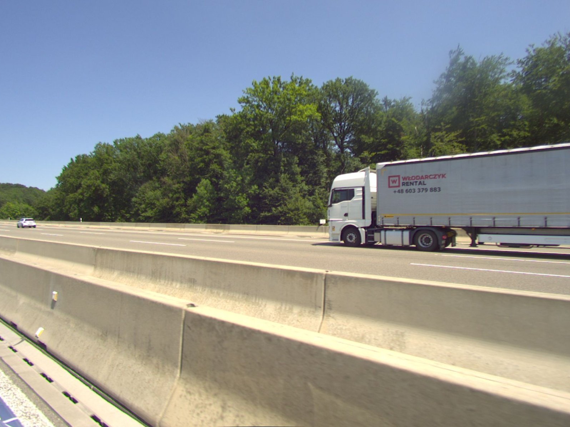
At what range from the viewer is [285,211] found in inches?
2176

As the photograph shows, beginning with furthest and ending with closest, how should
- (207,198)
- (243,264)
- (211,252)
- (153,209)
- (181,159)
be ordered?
1. (153,209)
2. (181,159)
3. (207,198)
4. (211,252)
5. (243,264)

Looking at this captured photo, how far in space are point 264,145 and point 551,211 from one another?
46.7 meters

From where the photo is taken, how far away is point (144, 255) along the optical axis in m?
13.9

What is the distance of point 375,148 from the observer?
76.7m

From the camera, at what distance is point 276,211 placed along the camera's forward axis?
181 ft

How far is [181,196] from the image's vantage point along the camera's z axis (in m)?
69.0

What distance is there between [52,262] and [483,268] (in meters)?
12.0

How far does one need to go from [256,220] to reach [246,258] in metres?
53.9

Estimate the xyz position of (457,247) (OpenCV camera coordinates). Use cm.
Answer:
(738, 142, 1579)

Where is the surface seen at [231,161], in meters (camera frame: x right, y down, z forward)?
(-11.31, -10.81, 74.69)

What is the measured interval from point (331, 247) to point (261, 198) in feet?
147

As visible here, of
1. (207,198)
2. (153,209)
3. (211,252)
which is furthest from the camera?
(153,209)

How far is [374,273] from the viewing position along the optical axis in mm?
9447

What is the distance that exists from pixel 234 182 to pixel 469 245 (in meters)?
47.2

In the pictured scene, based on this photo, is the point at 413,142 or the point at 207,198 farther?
the point at 207,198

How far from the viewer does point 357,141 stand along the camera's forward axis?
3086 inches

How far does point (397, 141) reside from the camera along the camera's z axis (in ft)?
246

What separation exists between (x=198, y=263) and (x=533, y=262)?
1114cm

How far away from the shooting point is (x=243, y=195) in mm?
58055

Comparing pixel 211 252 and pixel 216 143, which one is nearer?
pixel 211 252

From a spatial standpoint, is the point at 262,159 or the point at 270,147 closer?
the point at 270,147

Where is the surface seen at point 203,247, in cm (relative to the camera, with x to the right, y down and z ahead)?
(-435, 174, 1869)
